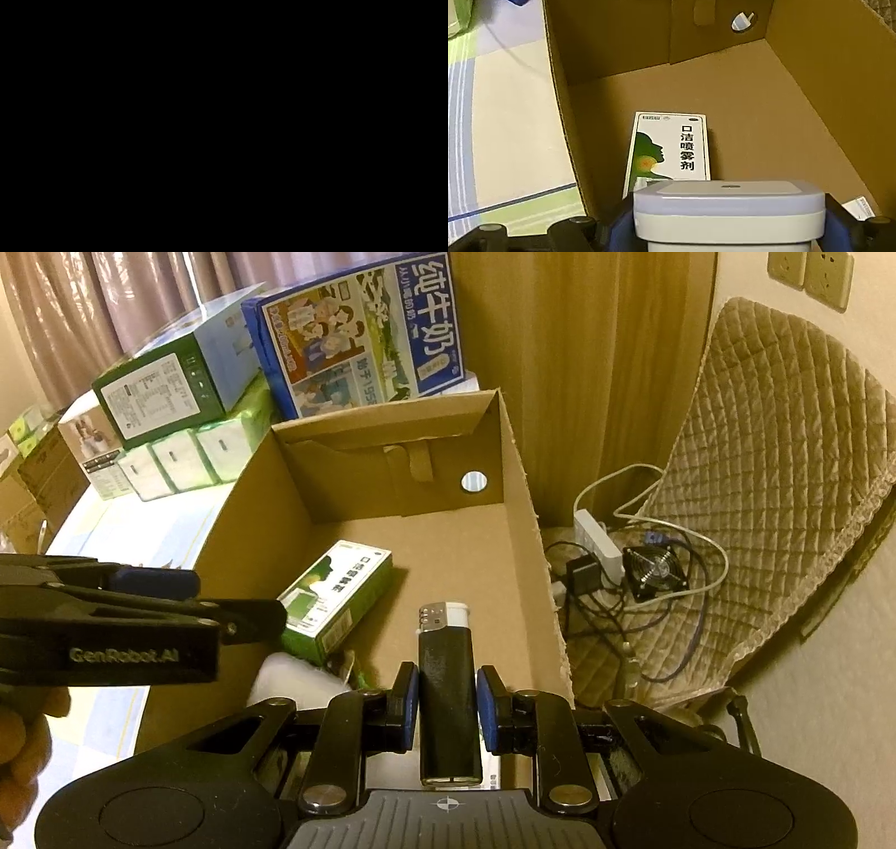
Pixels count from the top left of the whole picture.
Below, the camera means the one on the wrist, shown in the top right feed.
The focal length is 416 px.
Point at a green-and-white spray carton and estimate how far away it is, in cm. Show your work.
Position in the image: (672, 150)
Endpoints: (628, 154), (708, 148)
Span in pixels = √((708 - 628)² + (154 - 148)²) = 80 px
Real span ≈ 5.6 cm
Distance = focal length × real span / span in pixels = 416 × 5.6 / 80 = 29.1 cm
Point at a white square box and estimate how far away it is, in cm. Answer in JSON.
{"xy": [729, 220], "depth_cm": 11.8}
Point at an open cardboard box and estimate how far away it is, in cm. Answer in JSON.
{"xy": [864, 58], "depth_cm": 29.7}
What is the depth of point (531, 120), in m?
0.33
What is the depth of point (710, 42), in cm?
39.6
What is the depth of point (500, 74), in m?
0.36
